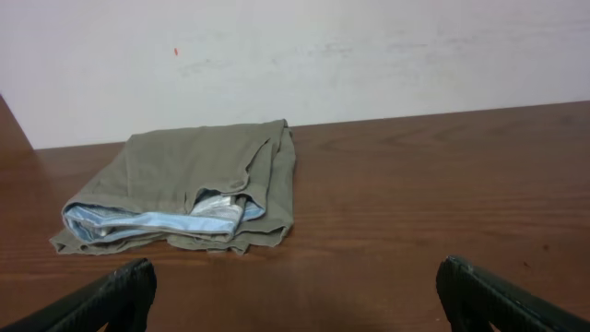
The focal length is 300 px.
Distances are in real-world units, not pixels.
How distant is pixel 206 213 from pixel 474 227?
30.5 cm

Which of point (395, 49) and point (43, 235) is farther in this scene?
point (395, 49)

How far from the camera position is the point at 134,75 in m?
0.556

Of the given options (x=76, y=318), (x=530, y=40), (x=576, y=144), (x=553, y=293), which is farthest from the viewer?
(x=530, y=40)

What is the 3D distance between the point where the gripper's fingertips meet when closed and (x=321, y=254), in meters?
0.234

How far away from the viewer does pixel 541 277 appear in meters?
0.275

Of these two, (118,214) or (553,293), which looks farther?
(118,214)

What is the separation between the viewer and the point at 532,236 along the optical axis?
1.045ft

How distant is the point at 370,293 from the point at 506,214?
0.204m

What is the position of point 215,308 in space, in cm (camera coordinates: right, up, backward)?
(-7.6, -13.0, -27.4)

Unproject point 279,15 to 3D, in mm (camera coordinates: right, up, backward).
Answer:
(-31, 263, -516)

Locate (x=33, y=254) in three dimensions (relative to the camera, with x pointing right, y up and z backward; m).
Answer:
(-0.316, -0.104, -0.355)

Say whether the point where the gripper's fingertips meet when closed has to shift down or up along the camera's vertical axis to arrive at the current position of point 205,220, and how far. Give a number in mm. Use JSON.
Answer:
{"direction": "down", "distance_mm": 24}

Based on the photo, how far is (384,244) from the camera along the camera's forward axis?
324 millimetres

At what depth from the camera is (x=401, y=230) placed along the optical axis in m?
0.342

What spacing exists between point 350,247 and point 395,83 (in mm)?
384

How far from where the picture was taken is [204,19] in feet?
1.690

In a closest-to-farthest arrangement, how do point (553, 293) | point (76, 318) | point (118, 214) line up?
point (76, 318), point (553, 293), point (118, 214)

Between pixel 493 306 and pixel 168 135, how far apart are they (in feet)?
1.691

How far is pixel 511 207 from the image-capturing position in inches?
14.21

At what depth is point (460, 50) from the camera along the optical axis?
55.8 cm

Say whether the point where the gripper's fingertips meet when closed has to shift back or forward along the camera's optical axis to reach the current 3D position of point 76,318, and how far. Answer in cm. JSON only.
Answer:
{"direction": "back", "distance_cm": 3.4}

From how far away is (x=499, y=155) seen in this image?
46.2 centimetres

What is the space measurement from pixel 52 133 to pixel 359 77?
630 mm

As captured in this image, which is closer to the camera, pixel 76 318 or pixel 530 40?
pixel 76 318

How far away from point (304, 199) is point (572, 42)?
60.2 centimetres

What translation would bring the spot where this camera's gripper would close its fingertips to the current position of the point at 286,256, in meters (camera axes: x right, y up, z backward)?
(-0.012, -0.063, -0.225)
